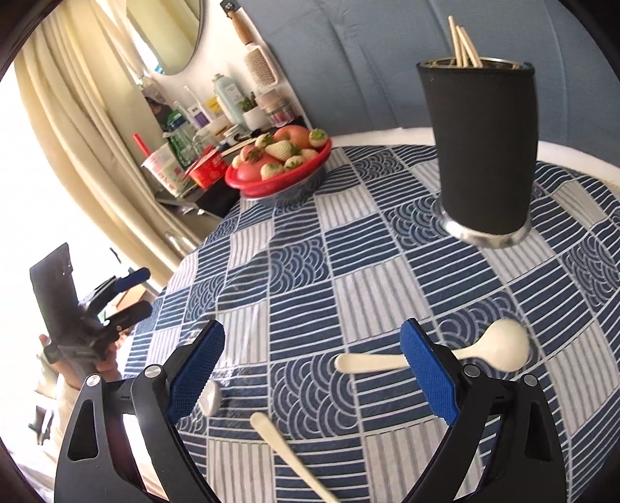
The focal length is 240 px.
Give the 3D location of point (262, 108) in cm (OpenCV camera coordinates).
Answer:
(-11.5, -36.4, 49.5)

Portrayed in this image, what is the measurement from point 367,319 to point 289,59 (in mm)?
543

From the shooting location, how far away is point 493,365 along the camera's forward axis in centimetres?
11.1

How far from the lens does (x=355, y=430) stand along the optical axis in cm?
13.2

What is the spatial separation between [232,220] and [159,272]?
711mm

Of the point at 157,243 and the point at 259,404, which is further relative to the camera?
the point at 157,243

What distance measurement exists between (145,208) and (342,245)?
0.883 meters

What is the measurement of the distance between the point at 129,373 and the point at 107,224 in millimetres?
757

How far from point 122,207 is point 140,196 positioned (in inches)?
3.56

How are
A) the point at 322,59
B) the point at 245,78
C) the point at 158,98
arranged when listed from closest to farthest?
the point at 322,59, the point at 245,78, the point at 158,98

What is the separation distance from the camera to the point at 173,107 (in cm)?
77.2

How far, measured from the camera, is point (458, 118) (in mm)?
124

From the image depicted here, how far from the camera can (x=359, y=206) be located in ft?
0.968

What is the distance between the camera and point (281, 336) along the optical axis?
0.214 m

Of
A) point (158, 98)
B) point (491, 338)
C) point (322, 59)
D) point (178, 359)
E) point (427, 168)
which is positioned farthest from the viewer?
point (158, 98)

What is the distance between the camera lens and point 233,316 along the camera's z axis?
0.845 ft

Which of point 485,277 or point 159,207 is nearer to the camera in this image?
point 485,277

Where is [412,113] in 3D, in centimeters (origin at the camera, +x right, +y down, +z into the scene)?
(19.4, -27.1, 36.0)

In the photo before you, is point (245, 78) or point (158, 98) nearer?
point (245, 78)

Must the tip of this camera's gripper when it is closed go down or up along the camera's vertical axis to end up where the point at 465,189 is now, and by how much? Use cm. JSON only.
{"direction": "up", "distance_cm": 9.4}

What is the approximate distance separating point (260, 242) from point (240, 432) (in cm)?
24.4

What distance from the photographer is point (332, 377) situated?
16.9 centimetres

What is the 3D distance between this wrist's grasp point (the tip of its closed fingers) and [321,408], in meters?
0.082

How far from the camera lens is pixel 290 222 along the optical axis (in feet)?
1.038

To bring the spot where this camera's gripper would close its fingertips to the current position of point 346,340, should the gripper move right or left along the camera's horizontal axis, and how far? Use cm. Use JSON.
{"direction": "right", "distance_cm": 2.9}

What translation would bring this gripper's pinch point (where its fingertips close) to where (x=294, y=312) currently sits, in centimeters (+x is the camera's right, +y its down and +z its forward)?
(-1.5, 1.7, 9.8)

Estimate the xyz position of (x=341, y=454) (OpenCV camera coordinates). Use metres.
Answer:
(0.022, 0.137, 0.123)
